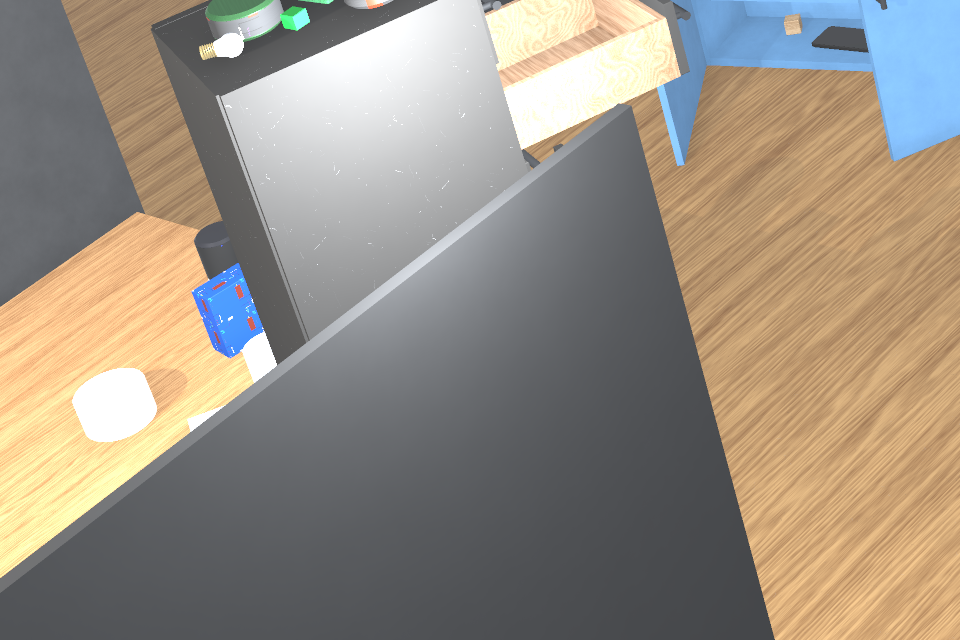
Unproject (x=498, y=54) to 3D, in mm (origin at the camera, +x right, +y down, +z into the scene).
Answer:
(23, -328, 3058)

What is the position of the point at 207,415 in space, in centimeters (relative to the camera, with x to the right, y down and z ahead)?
(-35.5, 12.4, 322.4)

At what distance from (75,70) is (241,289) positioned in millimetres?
549

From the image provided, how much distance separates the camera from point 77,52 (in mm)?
3689

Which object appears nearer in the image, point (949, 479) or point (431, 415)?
point (431, 415)

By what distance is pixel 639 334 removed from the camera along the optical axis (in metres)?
2.95

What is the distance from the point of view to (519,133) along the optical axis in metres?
2.87

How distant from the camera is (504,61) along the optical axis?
10.057 ft

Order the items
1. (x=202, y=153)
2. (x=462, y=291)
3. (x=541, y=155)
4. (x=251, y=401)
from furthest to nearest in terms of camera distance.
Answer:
(x=541, y=155), (x=202, y=153), (x=462, y=291), (x=251, y=401)

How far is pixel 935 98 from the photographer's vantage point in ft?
14.94

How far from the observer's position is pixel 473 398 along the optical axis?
9.094 ft

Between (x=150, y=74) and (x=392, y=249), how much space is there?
3.12 m

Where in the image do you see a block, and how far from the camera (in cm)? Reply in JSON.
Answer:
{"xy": [294, 18], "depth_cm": 276.4}

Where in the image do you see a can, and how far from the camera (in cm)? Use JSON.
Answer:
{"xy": [243, 17], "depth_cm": 276.5}

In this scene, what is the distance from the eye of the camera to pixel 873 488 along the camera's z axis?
3.79m

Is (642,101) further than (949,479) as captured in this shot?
Yes

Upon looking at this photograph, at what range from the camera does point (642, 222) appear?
2.91 metres

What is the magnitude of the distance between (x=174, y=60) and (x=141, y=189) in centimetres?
254.1

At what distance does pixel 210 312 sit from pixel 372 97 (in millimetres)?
684
